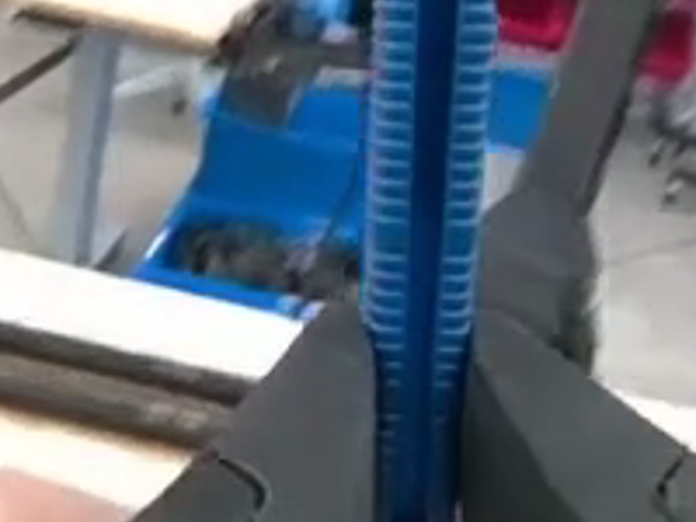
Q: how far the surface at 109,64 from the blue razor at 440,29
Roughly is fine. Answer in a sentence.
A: The surface at 109,64 and the blue razor at 440,29 are 222 centimetres apart.
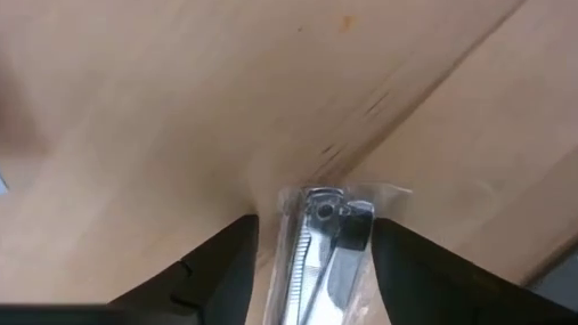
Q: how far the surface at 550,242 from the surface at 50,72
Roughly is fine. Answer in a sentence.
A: The surface at 550,242 and the surface at 50,72 are 15 centimetres apart.
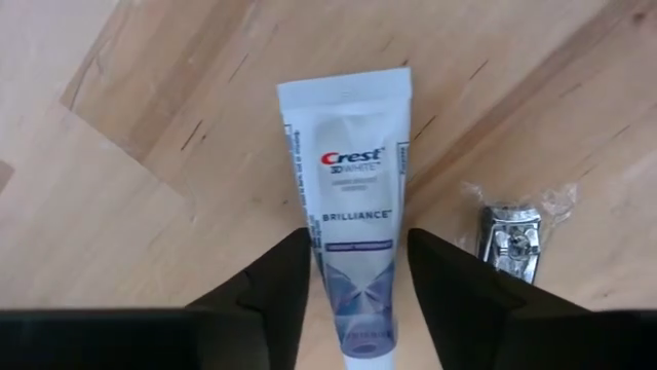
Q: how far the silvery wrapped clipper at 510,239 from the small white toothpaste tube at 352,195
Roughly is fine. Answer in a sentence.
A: The silvery wrapped clipper at 510,239 and the small white toothpaste tube at 352,195 are 5 centimetres apart.
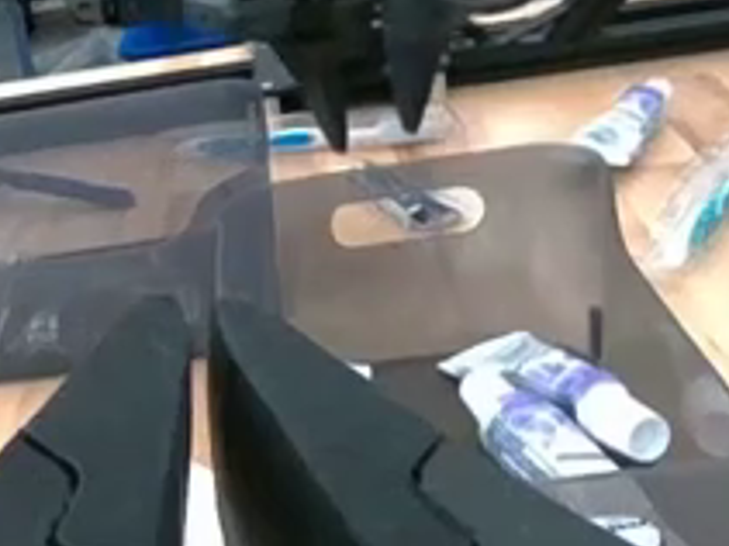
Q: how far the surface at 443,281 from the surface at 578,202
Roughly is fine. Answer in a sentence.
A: The surface at 443,281 and the surface at 578,202 are 6 centimetres apart.
